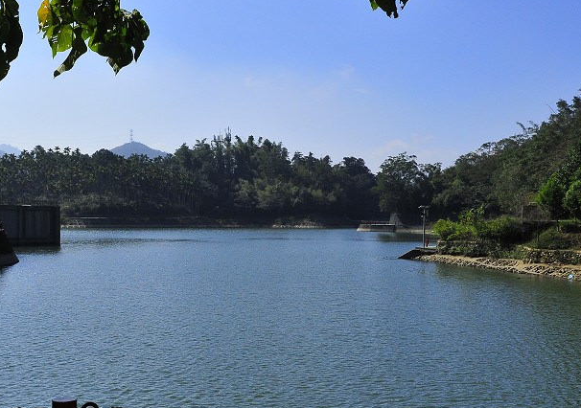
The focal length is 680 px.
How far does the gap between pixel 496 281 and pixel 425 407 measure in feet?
73.9

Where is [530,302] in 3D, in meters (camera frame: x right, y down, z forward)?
(8.41, 3.44, 23.28)

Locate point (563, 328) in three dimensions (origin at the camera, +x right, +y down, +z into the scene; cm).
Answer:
(726, 333, 1761)

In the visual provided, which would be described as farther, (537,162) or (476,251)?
(537,162)

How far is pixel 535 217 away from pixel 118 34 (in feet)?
141

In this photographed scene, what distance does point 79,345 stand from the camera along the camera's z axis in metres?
15.3

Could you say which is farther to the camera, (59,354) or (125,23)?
(59,354)

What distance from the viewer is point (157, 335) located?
54.4ft

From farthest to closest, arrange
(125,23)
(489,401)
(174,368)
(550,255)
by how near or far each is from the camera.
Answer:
(550,255) → (174,368) → (489,401) → (125,23)

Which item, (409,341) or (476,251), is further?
(476,251)

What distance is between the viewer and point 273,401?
10527 millimetres

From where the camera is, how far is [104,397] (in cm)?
1086

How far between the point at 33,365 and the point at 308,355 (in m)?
5.43

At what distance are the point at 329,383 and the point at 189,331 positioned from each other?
20.8 feet

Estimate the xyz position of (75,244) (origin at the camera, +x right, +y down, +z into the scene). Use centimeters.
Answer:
(-1949, 376, 6234)

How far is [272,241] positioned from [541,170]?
95.3ft

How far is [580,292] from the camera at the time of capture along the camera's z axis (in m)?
26.1

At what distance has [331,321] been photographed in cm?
1912

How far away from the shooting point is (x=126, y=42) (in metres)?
3.60

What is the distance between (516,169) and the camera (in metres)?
62.7

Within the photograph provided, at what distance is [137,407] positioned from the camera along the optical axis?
10.3 meters

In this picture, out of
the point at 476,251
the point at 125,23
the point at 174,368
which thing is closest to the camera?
the point at 125,23

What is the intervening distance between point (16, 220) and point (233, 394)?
50751 mm
